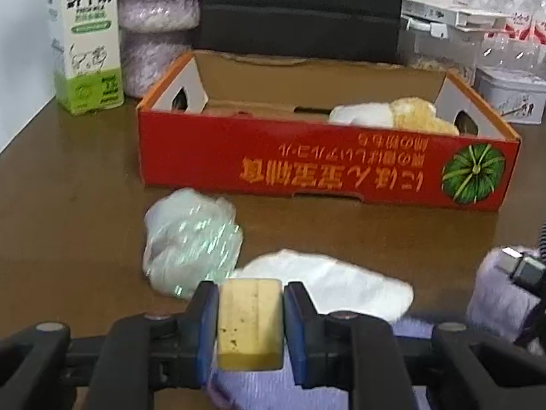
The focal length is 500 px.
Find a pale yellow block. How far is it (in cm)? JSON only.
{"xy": [249, 331], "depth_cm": 12.8}
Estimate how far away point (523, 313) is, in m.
0.231
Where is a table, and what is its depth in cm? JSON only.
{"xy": [23, 235], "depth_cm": 35.2}
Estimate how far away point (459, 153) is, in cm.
38.7
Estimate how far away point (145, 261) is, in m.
0.301
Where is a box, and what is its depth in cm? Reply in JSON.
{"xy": [322, 159], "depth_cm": 40.0}
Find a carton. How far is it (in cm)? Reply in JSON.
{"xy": [83, 36], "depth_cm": 55.2}
